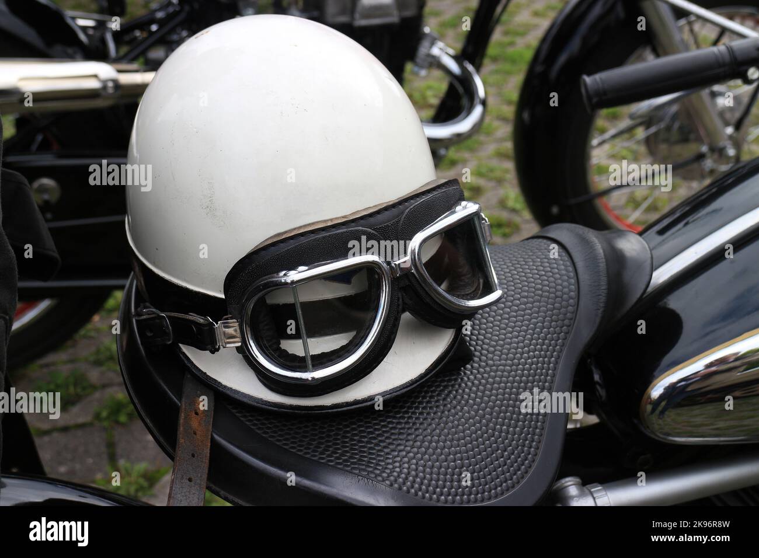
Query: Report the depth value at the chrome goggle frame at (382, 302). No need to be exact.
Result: 68 cm
